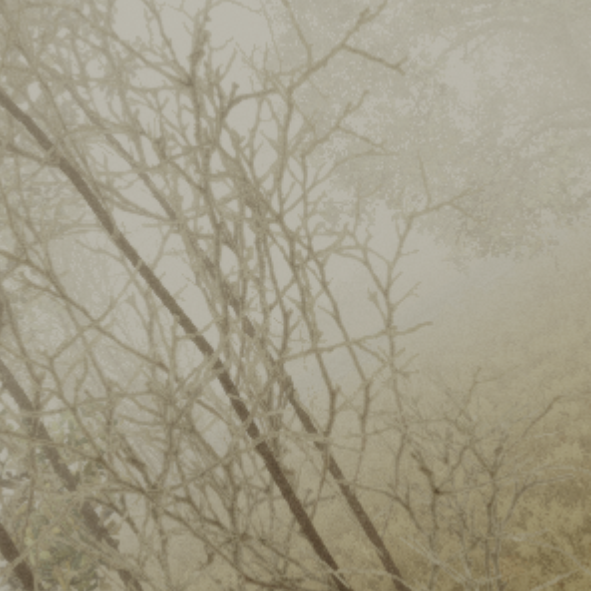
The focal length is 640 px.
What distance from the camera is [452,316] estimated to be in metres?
20.3

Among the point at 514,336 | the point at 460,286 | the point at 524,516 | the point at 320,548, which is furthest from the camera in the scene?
the point at 460,286

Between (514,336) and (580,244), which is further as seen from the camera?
(580,244)

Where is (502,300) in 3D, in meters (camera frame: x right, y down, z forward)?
(5.67, 0.24, 17.32)

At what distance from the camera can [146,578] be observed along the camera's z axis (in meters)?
3.13

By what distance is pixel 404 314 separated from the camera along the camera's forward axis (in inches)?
1096

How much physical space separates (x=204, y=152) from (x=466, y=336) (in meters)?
12.8

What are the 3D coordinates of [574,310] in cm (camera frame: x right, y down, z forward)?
(576, 38, 1299)

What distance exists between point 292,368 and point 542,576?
27.3 metres

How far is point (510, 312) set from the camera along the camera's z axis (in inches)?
644

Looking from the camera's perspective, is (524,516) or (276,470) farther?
(524,516)

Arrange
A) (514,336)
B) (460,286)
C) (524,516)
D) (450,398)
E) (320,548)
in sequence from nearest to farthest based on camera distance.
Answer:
(320,548)
(450,398)
(524,516)
(514,336)
(460,286)

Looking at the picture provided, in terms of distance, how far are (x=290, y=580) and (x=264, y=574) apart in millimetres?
5775

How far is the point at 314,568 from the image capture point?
8.11m

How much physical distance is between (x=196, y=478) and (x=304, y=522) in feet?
2.69

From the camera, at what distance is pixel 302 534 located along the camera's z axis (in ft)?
13.3

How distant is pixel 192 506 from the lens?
12.6 ft

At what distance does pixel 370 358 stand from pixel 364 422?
18.7 meters

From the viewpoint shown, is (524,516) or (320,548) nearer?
(320,548)

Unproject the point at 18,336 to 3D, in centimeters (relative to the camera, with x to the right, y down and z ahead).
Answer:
(-180, 30, 427)

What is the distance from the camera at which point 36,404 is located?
14.0 ft

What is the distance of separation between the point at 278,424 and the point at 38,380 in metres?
1.60

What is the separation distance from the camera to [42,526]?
20.5ft
